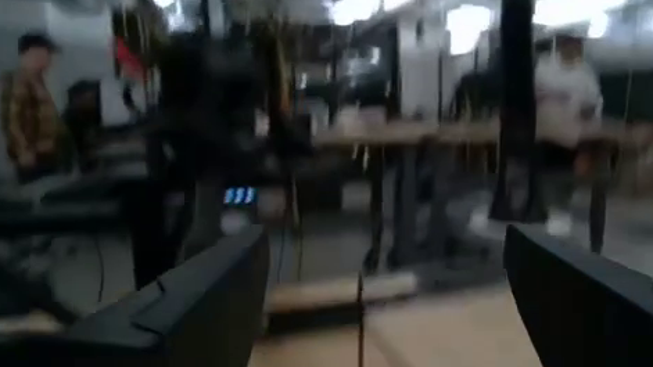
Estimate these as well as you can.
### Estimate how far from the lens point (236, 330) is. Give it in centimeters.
8.6

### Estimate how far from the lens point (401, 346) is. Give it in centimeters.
38.6

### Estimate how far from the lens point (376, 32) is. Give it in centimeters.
427.8

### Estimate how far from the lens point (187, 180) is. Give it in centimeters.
42.6

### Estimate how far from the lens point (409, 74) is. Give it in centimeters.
430.2

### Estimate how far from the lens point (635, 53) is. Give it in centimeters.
409.4

